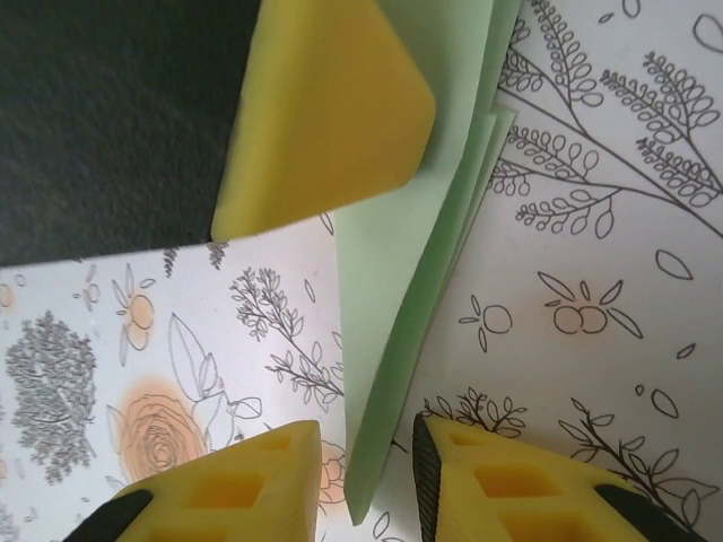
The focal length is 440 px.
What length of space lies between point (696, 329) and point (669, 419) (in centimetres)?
1.6

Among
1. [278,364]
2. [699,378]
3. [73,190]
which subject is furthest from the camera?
[278,364]

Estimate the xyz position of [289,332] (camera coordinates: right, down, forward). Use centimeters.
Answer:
(-1.9, 1.5, 10.9)

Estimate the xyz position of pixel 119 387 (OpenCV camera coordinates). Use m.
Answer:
(-0.080, 0.038, 0.142)

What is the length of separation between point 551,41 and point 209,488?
0.316ft

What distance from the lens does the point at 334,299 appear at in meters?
0.103

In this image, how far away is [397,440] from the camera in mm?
98

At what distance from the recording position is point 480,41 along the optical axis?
80mm

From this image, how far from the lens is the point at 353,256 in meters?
0.098

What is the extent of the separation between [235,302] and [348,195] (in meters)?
0.065

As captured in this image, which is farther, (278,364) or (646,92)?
(278,364)

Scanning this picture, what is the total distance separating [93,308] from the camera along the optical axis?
0.146 m

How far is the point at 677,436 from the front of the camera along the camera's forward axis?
0.243 feet

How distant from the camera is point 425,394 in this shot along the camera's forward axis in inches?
3.71

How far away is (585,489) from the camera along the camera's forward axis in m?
0.062

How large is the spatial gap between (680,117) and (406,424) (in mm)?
77

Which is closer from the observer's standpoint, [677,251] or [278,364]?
[677,251]
